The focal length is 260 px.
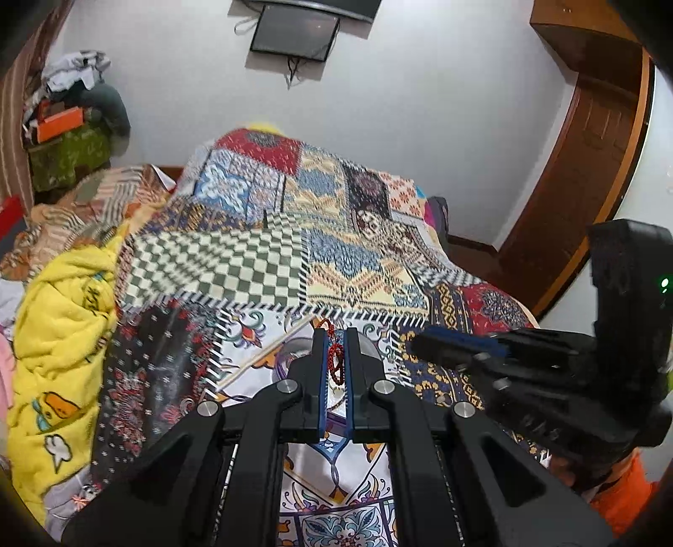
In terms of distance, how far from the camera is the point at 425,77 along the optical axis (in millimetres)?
1126

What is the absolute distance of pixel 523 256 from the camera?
5.693 feet

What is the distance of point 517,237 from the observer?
182.8cm

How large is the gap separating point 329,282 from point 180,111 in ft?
4.742

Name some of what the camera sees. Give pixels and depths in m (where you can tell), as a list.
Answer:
- patterned bedspread [235,261]: 0.285 m
- dish [294,348]: 0.223 m
- wooden door [597,139]
- yellow blanket [63,320]

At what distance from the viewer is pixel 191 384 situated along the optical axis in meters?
0.193

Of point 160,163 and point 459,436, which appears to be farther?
point 160,163

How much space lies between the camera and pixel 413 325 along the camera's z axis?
1.045 ft

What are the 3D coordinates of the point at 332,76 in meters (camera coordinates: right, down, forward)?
(-0.024, -1.040, 1.096)

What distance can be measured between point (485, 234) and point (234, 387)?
93.09 inches

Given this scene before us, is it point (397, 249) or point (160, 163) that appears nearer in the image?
point (397, 249)

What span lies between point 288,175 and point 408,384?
1.925 feet

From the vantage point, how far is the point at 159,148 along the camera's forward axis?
3.729 feet

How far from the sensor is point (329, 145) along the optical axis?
1377 millimetres

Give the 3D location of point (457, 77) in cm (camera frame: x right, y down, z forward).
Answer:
(74.0, -119.1, 112.1)

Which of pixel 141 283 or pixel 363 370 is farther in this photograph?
pixel 141 283

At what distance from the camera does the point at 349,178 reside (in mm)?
735

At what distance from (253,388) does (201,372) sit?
52 millimetres
